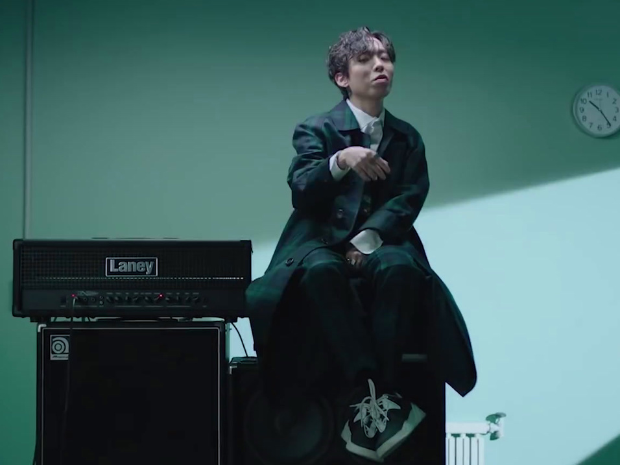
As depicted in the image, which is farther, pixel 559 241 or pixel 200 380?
pixel 559 241

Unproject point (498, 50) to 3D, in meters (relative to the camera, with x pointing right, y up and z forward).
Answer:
(0.75, 0.73, 3.90)

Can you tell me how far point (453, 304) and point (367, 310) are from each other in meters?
0.19

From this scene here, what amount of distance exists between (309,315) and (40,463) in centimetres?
69

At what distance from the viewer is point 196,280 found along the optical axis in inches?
87.2

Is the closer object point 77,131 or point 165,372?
point 165,372

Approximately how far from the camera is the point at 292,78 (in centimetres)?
383

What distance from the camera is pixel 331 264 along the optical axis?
2108 millimetres

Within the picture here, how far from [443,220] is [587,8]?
1.05m

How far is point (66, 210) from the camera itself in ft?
12.3

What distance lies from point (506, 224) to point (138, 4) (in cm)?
170

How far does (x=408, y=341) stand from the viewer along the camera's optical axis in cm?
214

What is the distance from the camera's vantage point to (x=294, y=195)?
7.49ft

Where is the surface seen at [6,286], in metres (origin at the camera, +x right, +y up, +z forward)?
(-1.18, -0.21, 3.72)

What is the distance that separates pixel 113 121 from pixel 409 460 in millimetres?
2135

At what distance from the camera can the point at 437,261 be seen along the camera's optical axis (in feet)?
12.5

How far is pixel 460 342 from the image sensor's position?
2.10 m

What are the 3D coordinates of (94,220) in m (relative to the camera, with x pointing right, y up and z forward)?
(-0.85, 0.05, 3.75)

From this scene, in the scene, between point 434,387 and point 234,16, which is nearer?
point 434,387

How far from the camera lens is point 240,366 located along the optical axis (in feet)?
7.12

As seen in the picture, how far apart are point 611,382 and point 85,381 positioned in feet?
7.82
